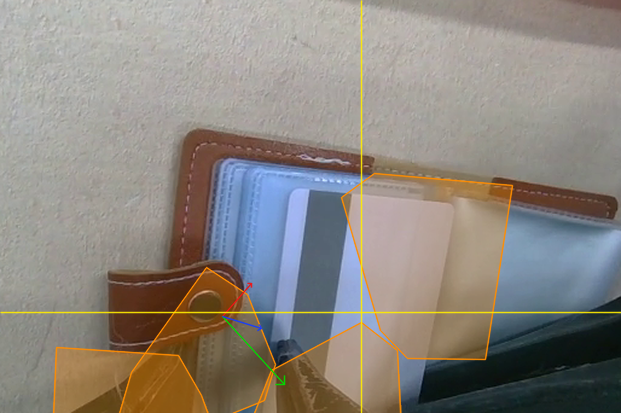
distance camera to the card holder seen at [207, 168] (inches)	5.7
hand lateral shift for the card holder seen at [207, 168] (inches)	left: 0.3
